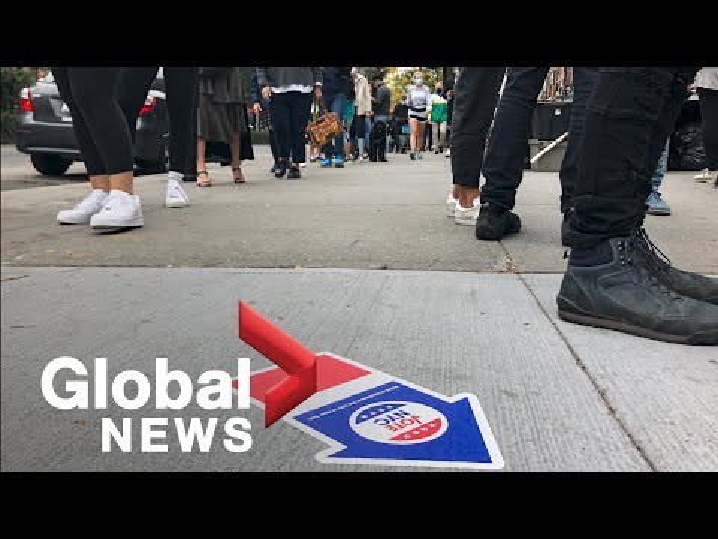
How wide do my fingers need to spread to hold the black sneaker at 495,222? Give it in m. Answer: 0.12
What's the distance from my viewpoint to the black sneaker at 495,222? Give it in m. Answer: 3.56
